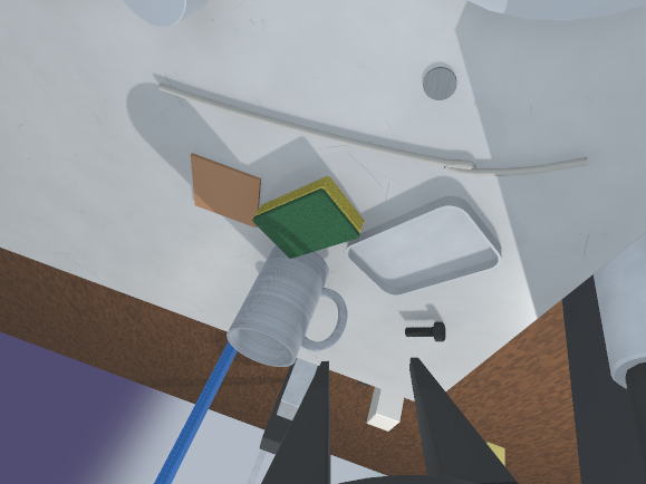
greater camera distance (the mug near (285, 310), pixel (576, 75)): mug near (285, 310)
the sponge near (309, 219) camera distance (cm): 37.1
depth offset the tray near (425, 248) relative to the coin near (440, 83) (cm): 11.5
which nearer pixel (6, 30) or the bolt near (428, 331): pixel (6, 30)
